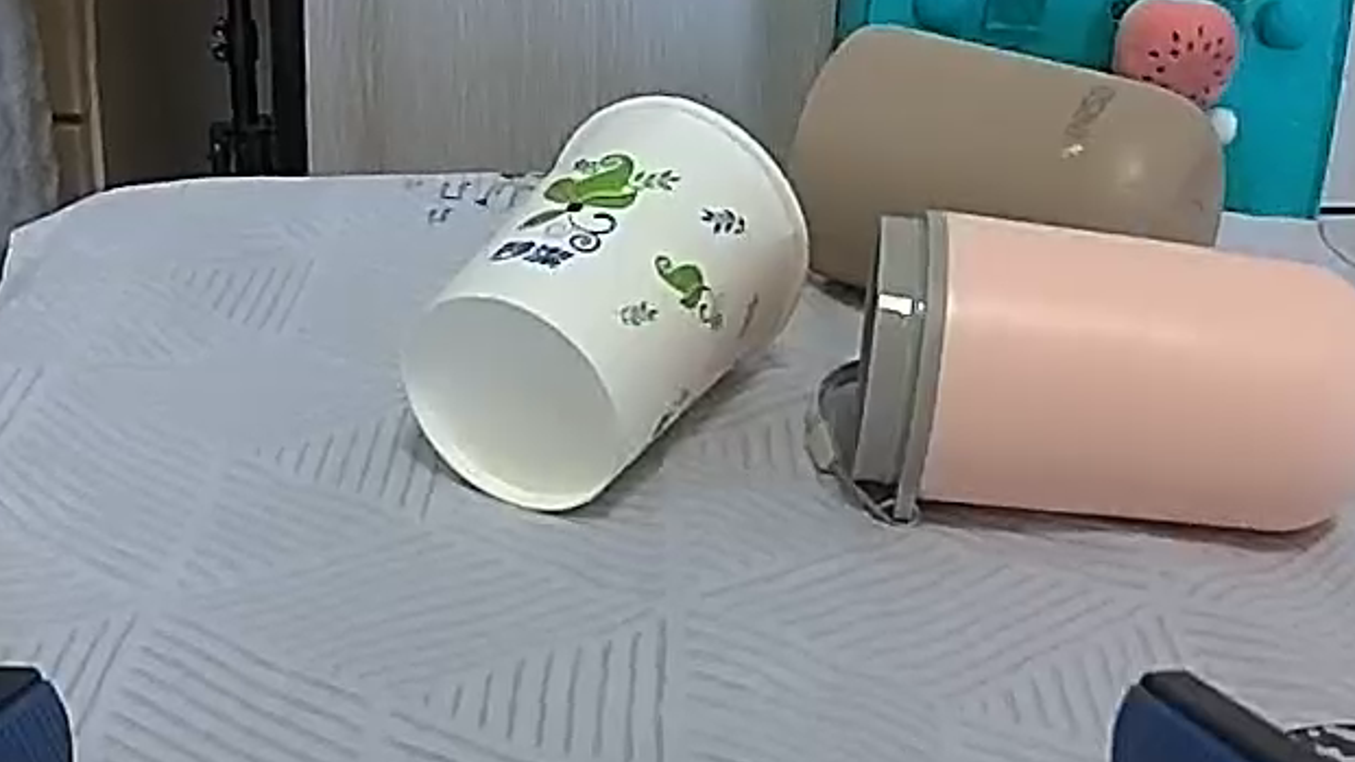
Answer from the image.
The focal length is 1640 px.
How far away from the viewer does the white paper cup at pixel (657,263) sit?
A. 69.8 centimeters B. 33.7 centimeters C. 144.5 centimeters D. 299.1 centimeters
B
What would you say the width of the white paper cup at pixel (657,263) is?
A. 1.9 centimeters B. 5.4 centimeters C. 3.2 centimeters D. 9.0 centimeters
B
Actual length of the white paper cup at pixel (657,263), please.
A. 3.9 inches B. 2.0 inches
A
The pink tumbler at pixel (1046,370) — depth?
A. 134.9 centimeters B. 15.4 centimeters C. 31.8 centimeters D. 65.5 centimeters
C
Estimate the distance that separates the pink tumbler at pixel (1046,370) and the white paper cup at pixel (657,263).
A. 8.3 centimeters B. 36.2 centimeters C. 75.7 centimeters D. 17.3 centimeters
A
